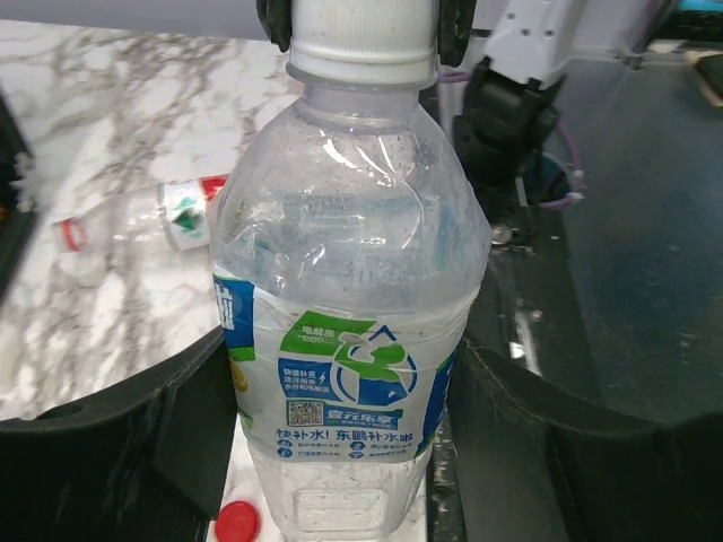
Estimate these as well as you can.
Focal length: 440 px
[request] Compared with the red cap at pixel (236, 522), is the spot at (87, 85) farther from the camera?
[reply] yes
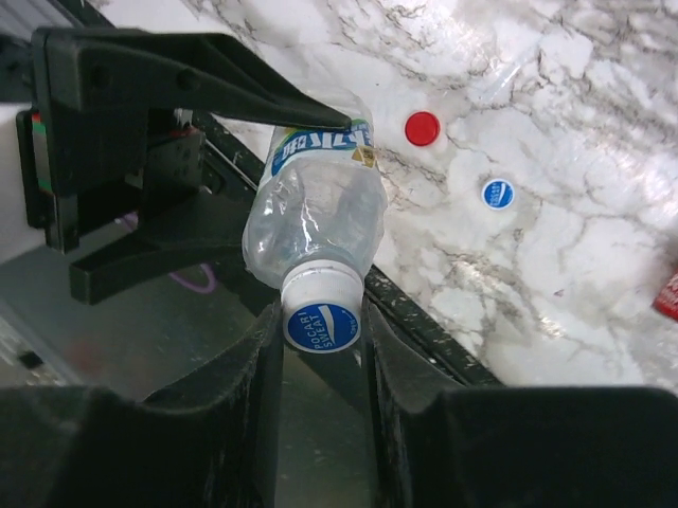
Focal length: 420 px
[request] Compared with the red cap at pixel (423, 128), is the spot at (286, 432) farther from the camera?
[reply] yes
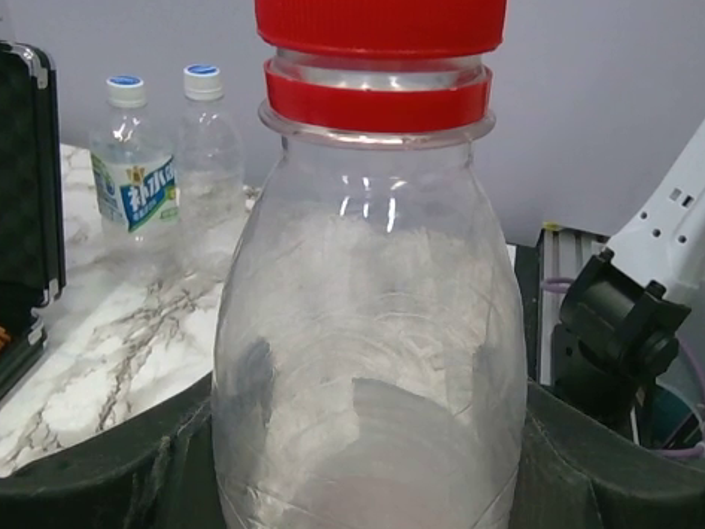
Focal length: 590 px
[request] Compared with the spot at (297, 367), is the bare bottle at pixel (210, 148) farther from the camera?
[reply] yes
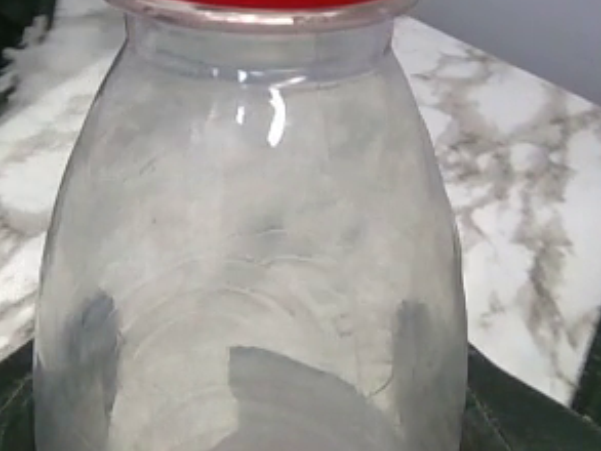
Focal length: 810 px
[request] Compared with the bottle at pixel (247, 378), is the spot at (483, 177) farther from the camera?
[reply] yes
